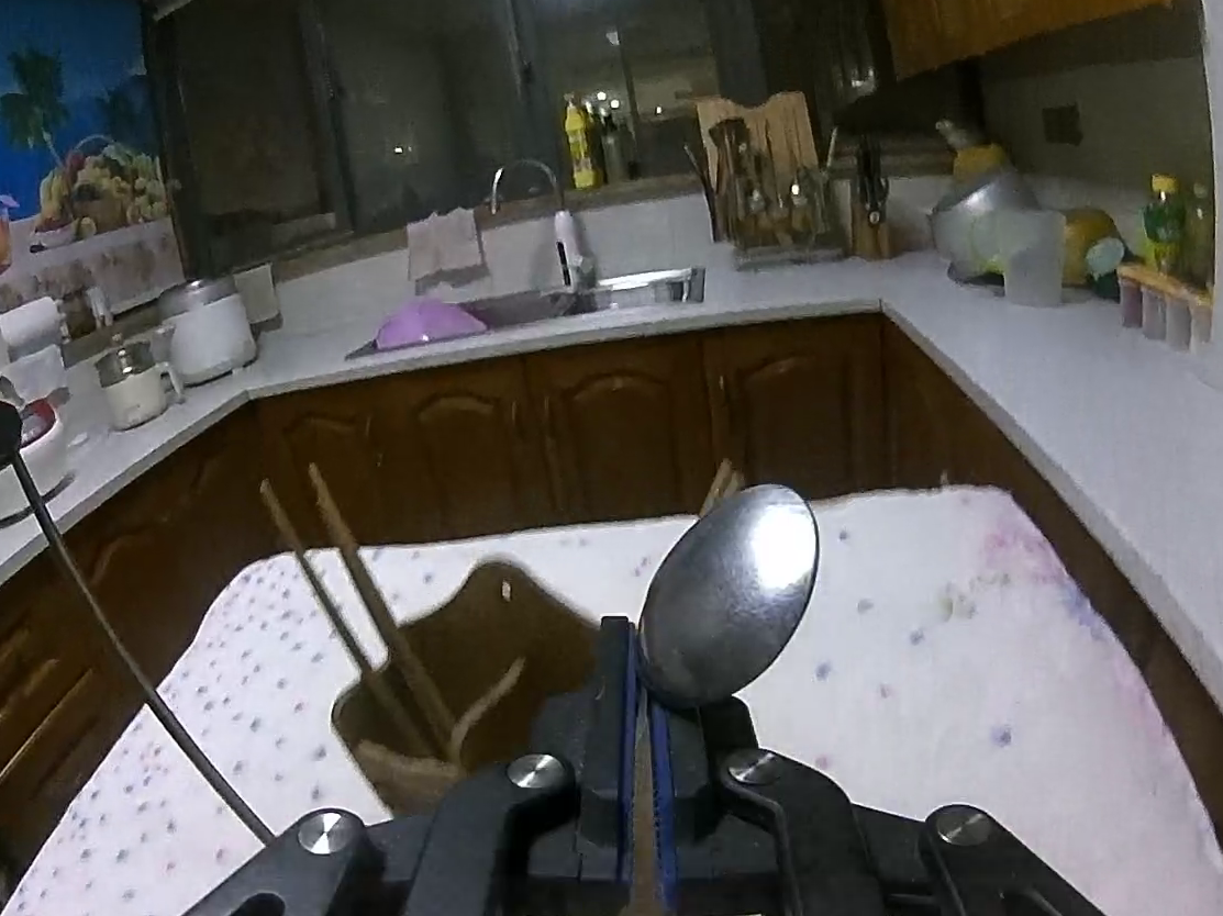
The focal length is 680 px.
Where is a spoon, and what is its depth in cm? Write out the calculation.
Position in the image: (730, 591)
Edge pixels: (663, 701), (794, 491)
Apparent size = sqrt((794 - 663)^2 + (701 - 491)^2) = 248 px
Real size: about 3.6 cm
Distance = focal length * real size / apparent size = 680 * 3.6 / 248 = 9.9 cm
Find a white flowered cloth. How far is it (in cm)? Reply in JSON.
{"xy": [949, 666], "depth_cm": 41.0}
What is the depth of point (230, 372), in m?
1.635
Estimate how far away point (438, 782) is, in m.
0.265
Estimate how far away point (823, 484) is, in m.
1.365
